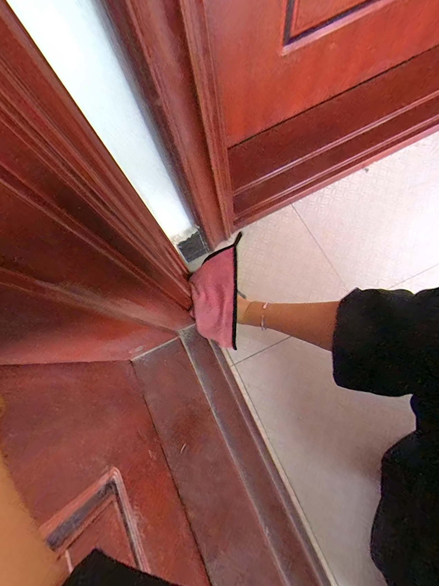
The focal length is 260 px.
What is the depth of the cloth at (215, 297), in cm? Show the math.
Endpoints: (239, 232), (233, 349)
True size ≈ 23.3 cm
Size in the image = √((239 - 233)² + (349 - 232)²) = 117 px
Distance from the camera = focal length × true size / size in the image = 260 × 23.3 / 117 = 51.8 cm
